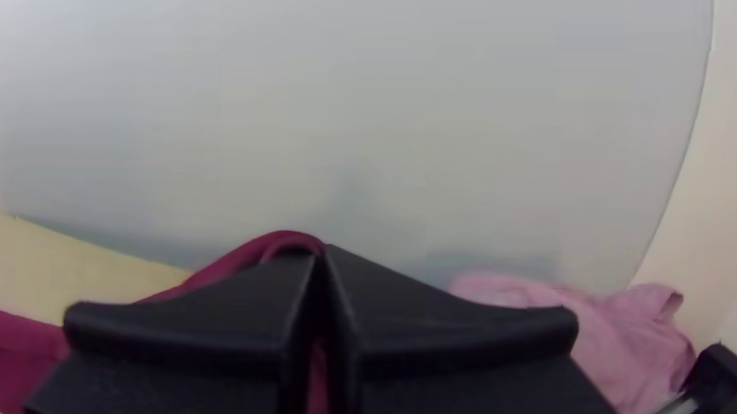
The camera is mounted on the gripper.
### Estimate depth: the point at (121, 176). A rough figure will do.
20 inches

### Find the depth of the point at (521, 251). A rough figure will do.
24 inches

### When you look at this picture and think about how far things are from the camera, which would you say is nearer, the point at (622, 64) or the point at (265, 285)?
the point at (265, 285)

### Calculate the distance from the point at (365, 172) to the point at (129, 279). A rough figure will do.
16 inches

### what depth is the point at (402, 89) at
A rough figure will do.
18 inches

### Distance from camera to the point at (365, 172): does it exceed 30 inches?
no

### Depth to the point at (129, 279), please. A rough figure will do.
19 inches

